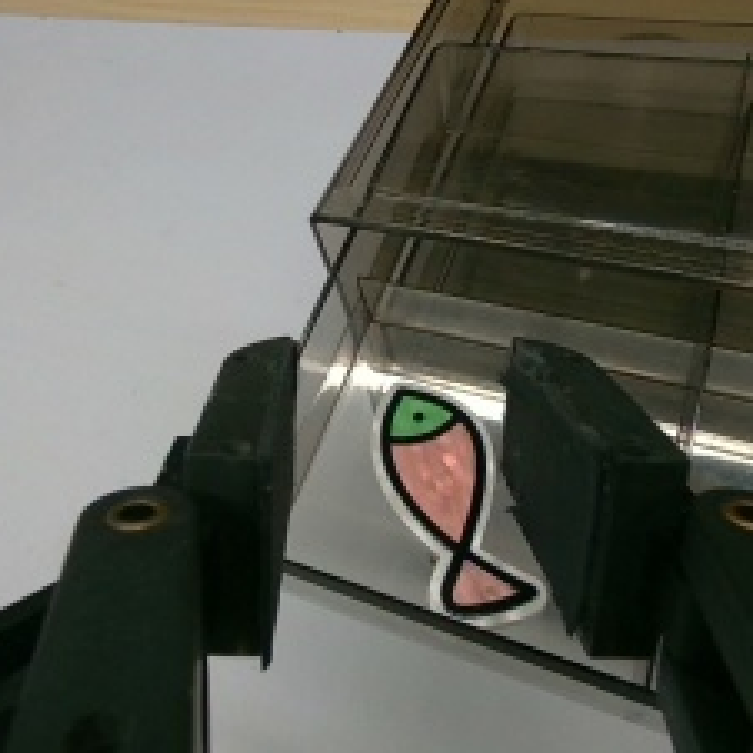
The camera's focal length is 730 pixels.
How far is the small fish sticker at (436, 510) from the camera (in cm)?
13.8
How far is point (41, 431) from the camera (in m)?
0.26
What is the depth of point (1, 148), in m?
0.37
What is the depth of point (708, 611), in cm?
6.6
